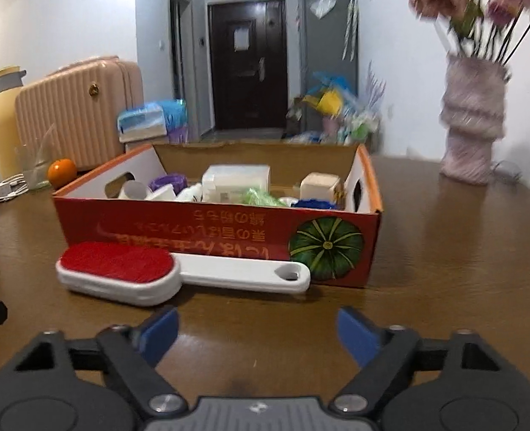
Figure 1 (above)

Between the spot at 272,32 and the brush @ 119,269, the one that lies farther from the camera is the spot at 272,32.
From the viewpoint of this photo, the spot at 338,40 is 100.8 inches away.
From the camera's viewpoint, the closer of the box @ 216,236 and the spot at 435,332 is the spot at 435,332.
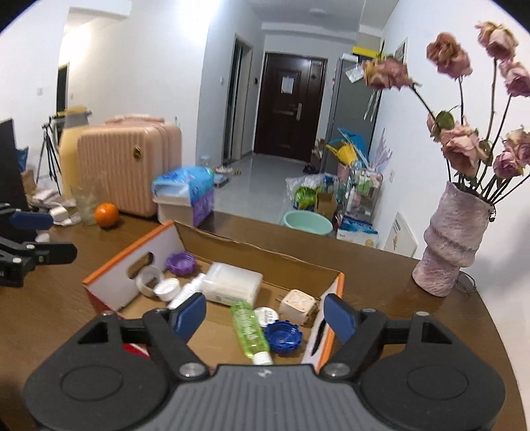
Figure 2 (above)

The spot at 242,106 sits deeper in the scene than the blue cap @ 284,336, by 128.7 inches.
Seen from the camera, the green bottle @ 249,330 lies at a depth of 12.1 inches.
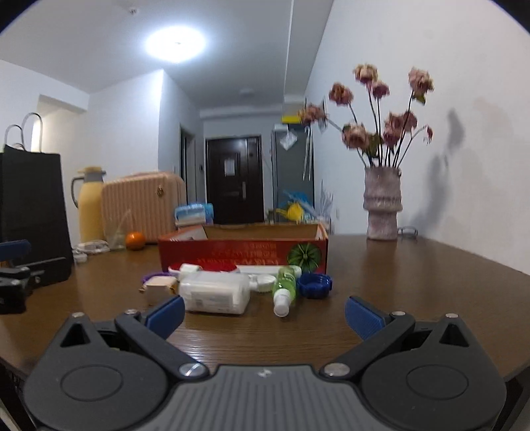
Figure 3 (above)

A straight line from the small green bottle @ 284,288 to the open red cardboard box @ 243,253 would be 5.6 inches long.
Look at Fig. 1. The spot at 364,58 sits 91.4 inches from the camera.
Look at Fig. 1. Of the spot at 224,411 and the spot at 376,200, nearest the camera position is the spot at 224,411.
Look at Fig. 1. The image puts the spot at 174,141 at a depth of 22.8 inches.
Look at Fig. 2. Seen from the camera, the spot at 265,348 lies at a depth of 11.3 inches.
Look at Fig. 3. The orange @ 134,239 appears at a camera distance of 26.8 inches.
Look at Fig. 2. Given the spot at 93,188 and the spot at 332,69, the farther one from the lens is the spot at 332,69.
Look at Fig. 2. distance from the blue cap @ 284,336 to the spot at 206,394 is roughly 11.3 inches
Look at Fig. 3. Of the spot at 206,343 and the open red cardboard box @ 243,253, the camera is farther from the open red cardboard box @ 243,253.
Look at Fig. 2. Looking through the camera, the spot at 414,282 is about 19.0 inches away.
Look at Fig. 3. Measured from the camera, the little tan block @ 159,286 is 12.3 inches away.
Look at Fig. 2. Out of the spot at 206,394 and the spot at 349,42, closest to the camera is the spot at 206,394.
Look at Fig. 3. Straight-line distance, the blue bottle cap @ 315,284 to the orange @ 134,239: 23.0 inches.
